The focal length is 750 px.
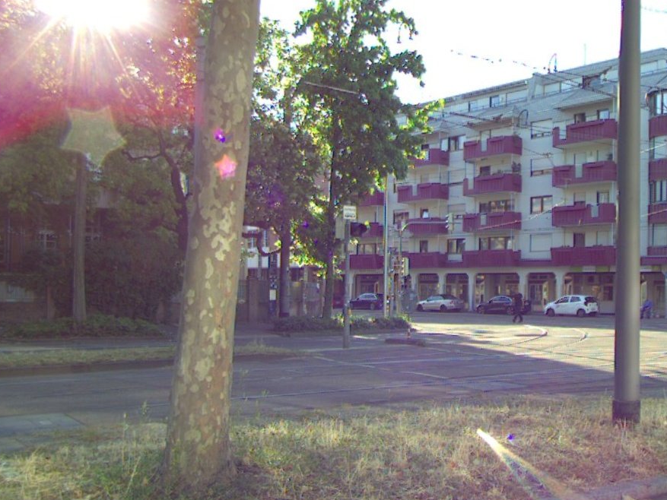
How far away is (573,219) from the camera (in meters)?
53.7

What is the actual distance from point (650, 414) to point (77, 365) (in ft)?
32.8

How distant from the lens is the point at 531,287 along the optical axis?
60273 millimetres

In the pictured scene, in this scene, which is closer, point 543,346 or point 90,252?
point 543,346

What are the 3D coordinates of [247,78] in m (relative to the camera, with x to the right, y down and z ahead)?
(-0.54, -1.03, 4.74)

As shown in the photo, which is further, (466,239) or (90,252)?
(466,239)

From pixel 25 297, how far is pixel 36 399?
58.3ft

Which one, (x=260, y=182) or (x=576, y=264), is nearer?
(x=260, y=182)

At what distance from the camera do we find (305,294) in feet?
130

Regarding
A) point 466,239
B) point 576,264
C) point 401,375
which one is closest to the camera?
point 401,375

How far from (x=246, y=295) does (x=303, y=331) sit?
20.9 ft

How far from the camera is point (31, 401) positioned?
31.3 feet

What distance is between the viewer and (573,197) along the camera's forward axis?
5412 cm

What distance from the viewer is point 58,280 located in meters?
26.6

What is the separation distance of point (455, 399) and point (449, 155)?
181 ft

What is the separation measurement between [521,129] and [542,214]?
21.9ft

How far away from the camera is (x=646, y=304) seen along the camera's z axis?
48962mm

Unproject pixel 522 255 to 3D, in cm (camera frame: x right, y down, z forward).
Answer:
(1433, 39, 5629)

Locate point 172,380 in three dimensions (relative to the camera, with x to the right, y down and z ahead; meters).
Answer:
(-0.96, 0.75, 4.48)

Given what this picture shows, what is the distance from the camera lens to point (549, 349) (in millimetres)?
18176

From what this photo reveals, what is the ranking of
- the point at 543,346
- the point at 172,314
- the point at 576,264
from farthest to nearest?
1. the point at 576,264
2. the point at 543,346
3. the point at 172,314

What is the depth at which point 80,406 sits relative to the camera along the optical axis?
9262 millimetres

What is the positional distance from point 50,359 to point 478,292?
179 feet
